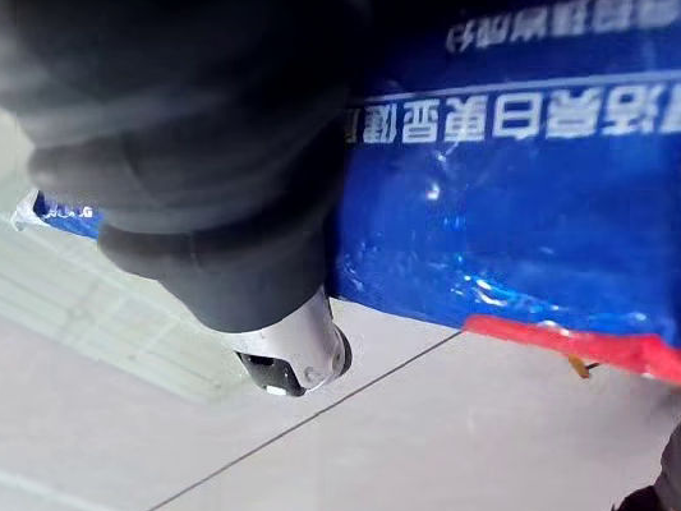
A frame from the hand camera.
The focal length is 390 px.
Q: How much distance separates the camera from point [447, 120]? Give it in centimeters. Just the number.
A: 5.8
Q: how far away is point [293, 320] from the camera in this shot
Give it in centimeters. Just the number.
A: 8.4
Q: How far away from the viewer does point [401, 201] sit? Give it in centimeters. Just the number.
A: 6.6
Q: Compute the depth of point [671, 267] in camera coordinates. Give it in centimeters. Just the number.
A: 4.1
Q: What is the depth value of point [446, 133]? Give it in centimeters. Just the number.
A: 5.8
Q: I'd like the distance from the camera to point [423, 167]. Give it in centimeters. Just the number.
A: 6.3
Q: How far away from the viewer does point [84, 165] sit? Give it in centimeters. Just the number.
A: 6.1
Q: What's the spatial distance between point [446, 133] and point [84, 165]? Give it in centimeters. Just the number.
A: 5.6
